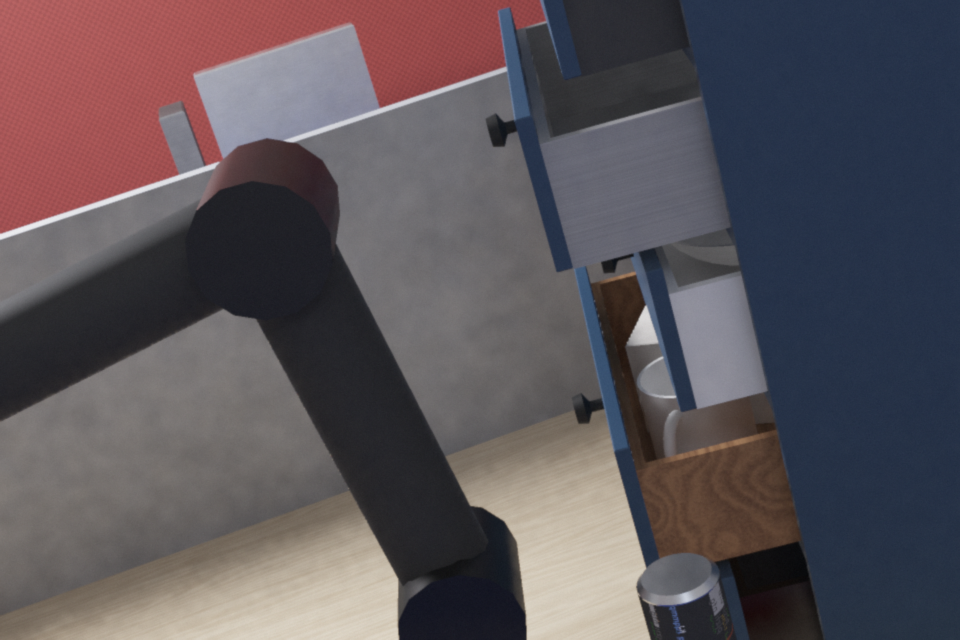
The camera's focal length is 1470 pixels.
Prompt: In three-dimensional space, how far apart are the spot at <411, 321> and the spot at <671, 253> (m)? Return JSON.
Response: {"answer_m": 0.404}

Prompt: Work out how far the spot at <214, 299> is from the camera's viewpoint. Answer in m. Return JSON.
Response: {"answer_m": 0.929}

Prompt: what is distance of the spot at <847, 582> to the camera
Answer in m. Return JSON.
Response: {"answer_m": 1.100}

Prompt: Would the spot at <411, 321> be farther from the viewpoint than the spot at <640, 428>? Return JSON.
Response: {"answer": true}

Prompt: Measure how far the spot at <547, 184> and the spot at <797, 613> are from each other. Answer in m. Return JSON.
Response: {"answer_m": 0.402}

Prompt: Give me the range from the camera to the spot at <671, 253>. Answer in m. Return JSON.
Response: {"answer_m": 1.343}

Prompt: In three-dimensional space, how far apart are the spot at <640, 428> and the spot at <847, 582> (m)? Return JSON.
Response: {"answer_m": 0.285}

